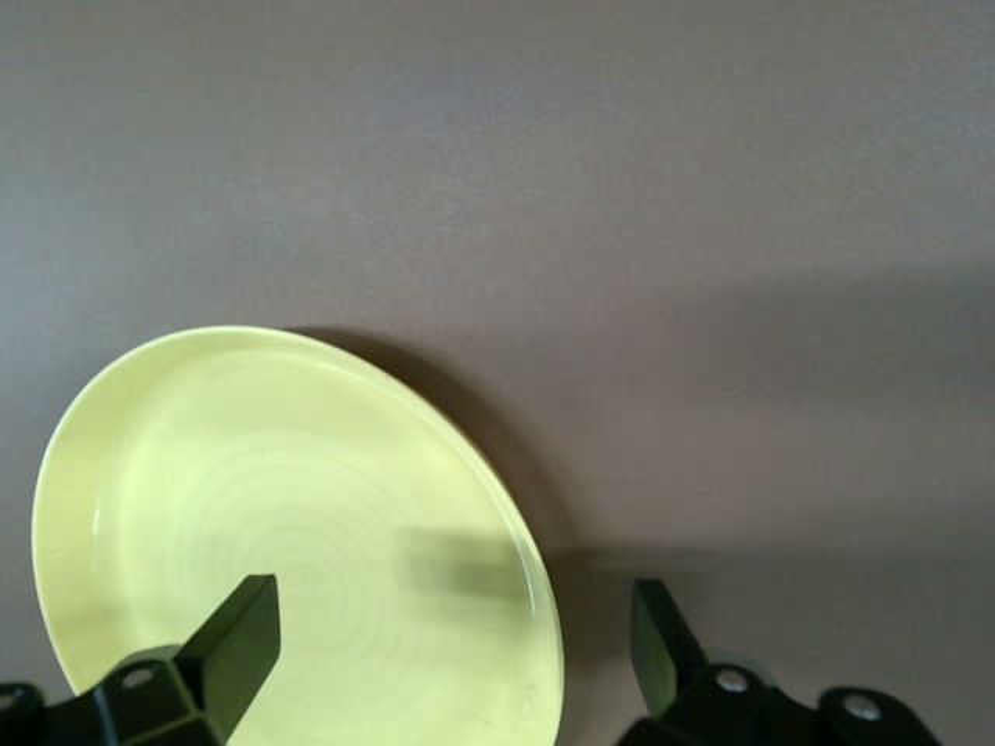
- Quick one: in the hand's frame, is the yellow plate located at (226, 454) up or down from the tool line, and how far (inches)? Tell me briefly.
- Estimate: 1.2 inches up.
- In the approach direction, what's the distance between the fingertips and the yellow plate located at (226, 454) (inches)? Tell me briefly.
- The yellow plate located at (226, 454): 1.4 inches.
- How far to the side of the end effector does the yellow plate located at (226, 454) lie (inches)? Tell me briefly.
- Looks like 3.1 inches left.
